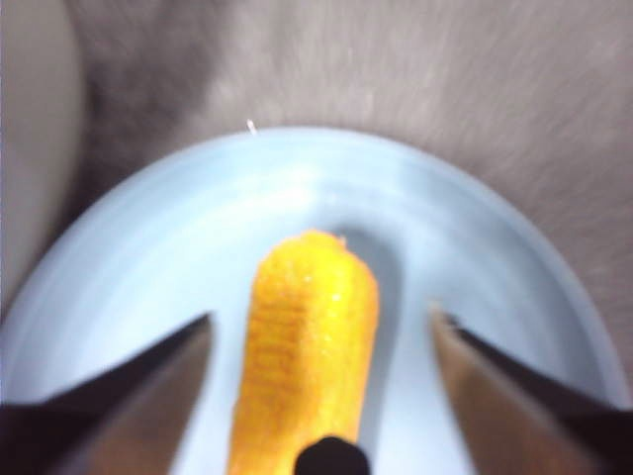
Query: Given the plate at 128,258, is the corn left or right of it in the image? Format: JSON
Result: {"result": "right"}
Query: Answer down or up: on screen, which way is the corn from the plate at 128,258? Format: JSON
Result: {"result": "down"}
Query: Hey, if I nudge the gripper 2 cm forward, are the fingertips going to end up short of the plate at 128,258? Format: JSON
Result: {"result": true}
